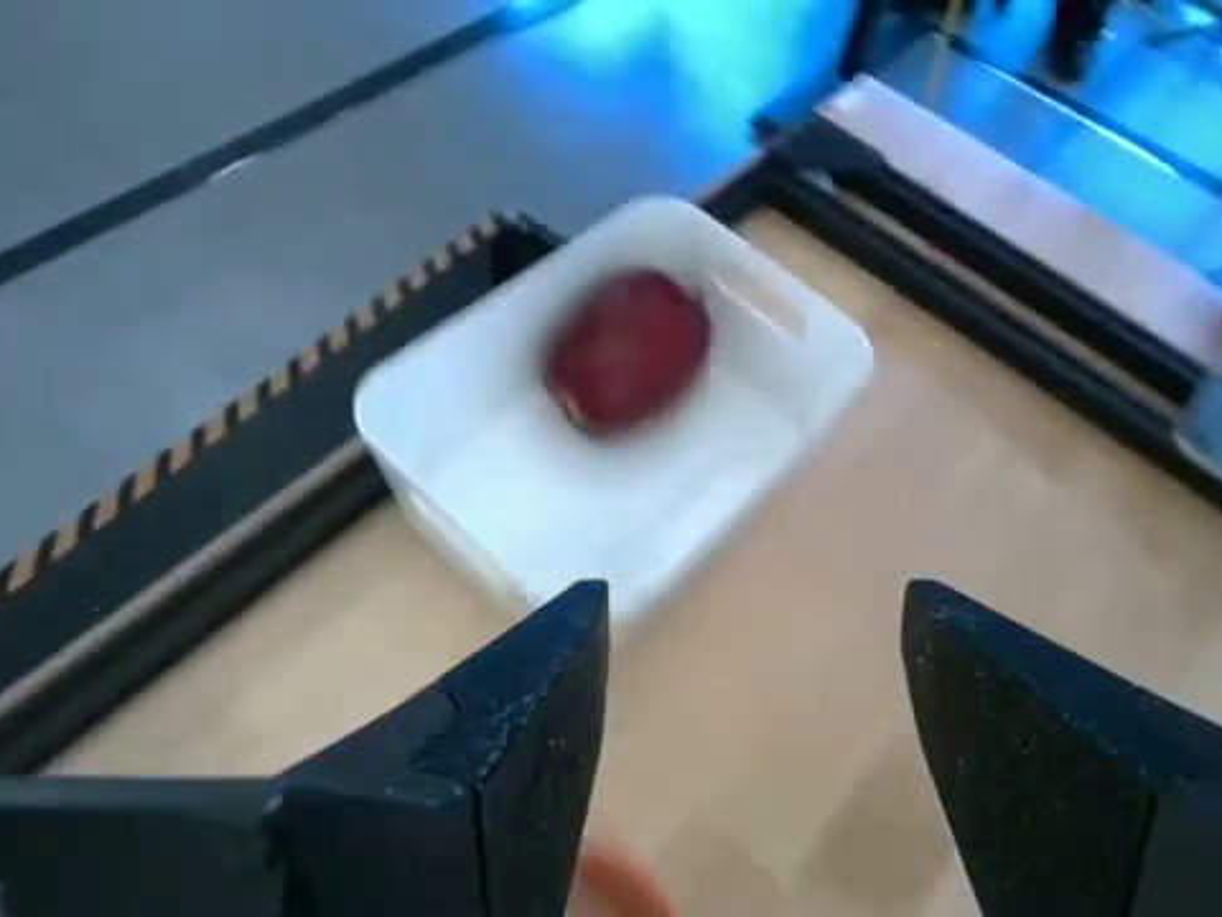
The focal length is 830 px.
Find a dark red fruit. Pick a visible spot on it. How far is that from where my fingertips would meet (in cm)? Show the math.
Where the fingertips would meet: pixel (753, 611), depth ≈ 11.0 cm
Dark red fruit: pixel (627, 350), depth ≈ 38.3 cm
Forward = object depth − fingertip depth = 38.3 − 11.0 = 27.3 cm
Right of the fingertips ≈ -3.3 cm
Down from the fingertips ≈ -7.4 cm
Straight-line distance = √(forward² + right² + down²) = √(27.3² + (-3.3)² + (-7.4)²) = 28.5 cm
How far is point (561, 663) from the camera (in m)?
0.079
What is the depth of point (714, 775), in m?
0.344
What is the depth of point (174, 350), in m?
1.429
